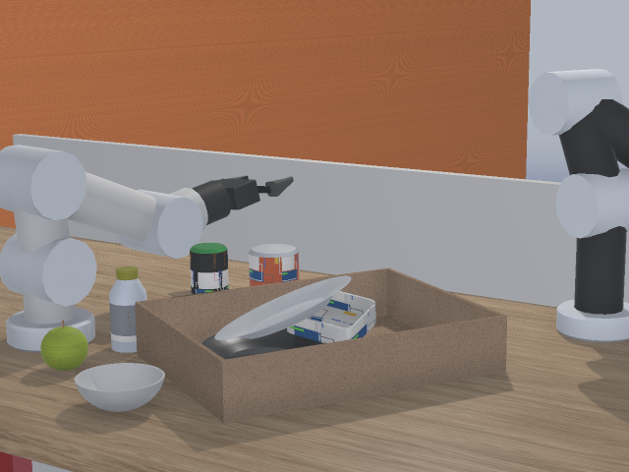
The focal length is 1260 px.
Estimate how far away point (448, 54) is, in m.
6.32
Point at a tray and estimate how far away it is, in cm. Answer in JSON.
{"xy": [338, 320], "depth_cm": 173.7}
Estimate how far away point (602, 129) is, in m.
1.77
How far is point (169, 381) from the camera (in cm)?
162.0
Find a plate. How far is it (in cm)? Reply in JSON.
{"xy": [284, 310], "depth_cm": 170.4}
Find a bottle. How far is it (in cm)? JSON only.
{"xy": [125, 309], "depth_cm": 172.6}
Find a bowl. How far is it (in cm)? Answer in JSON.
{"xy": [120, 382], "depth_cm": 156.9}
